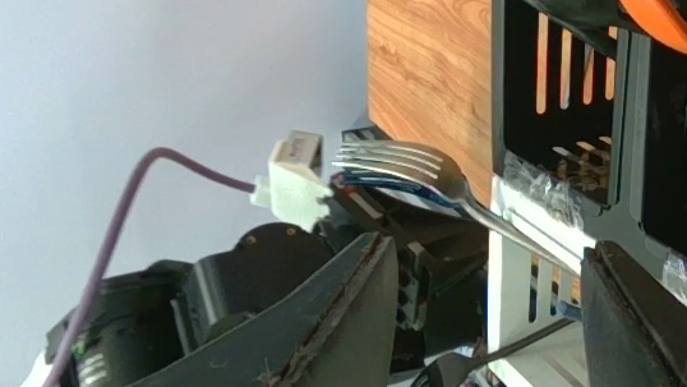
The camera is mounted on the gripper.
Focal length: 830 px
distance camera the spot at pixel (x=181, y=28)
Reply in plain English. Relative to the camera, the spot at pixel (x=181, y=28) sits at a depth of 0.839 m.
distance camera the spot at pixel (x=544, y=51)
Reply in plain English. Relative to the camera, the spot at pixel (x=544, y=51) sits at a depth of 0.356 m.
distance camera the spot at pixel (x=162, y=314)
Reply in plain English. Relative to the camera, the spot at pixel (x=162, y=314) sits at a depth of 0.499 m.
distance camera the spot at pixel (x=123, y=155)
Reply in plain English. Relative to the camera, the spot at pixel (x=123, y=155) sits at a depth of 0.874 m.
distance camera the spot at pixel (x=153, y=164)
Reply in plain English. Relative to the camera, the spot at pixel (x=153, y=164) sits at a depth of 0.899 m.
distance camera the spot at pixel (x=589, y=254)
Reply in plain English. Relative to the camera, the spot at pixel (x=589, y=254) sits at a depth of 0.126 m.
